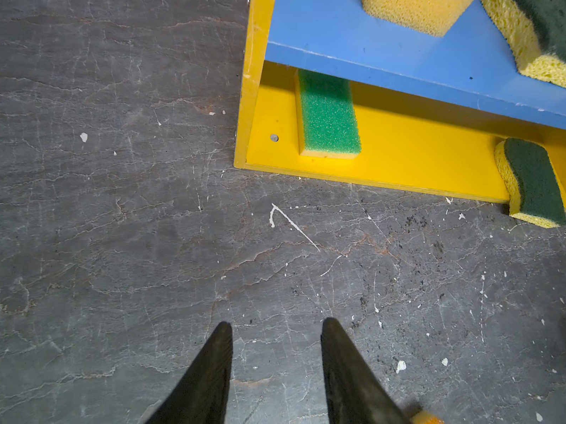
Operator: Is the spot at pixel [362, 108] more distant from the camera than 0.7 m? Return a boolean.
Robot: false
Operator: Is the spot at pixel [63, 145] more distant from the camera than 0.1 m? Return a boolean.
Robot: true
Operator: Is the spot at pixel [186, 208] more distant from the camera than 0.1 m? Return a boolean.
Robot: true
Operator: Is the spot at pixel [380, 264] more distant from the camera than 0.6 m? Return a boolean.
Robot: false
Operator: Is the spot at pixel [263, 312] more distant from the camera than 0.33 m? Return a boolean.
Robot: false
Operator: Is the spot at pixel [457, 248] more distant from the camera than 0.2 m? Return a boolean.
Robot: true
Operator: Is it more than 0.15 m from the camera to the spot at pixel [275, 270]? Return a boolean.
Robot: true
